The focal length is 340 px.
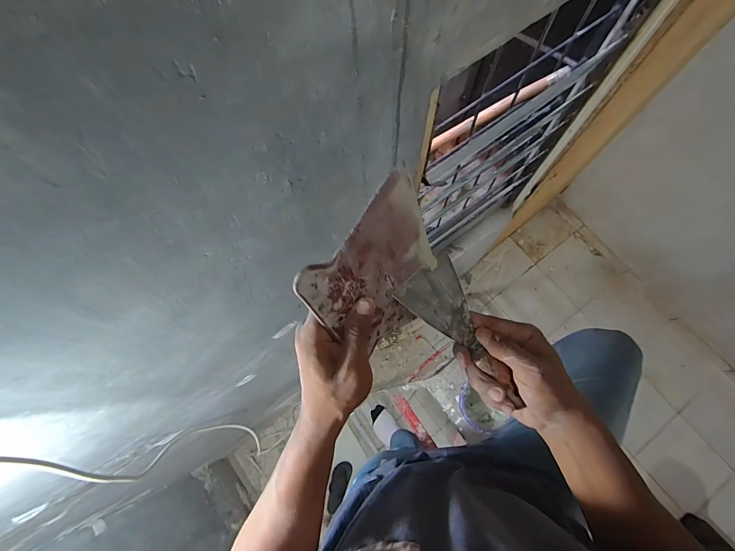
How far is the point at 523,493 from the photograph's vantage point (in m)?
0.431

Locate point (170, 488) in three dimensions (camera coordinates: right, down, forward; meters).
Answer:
(-0.801, 0.871, 1.415)

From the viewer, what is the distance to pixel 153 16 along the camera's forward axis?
0.570 feet

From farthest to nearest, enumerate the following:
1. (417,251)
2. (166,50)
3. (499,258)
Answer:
(499,258)
(417,251)
(166,50)

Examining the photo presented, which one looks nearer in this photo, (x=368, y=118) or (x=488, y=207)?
(x=368, y=118)

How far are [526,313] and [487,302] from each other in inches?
10.88

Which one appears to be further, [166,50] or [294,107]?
[294,107]

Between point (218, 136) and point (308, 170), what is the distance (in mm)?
109

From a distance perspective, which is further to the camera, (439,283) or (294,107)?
(439,283)

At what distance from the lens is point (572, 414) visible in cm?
31.6

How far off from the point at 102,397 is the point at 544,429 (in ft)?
1.798

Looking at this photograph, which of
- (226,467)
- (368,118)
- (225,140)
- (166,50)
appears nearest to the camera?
(166,50)

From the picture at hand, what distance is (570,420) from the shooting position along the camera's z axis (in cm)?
31.8

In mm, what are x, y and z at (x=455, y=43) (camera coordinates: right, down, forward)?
(86, -226, 332)

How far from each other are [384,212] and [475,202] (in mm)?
1281

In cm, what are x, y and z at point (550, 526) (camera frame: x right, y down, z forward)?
(18.0, 24.6, 33.3)

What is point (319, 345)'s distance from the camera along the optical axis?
0.282 metres

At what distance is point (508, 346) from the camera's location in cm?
31.9

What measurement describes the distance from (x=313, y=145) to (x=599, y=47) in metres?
0.939

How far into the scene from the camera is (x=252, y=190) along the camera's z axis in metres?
0.327

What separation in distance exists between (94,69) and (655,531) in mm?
528

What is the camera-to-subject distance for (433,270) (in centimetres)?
33.3

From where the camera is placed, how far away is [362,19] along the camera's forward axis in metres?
0.247
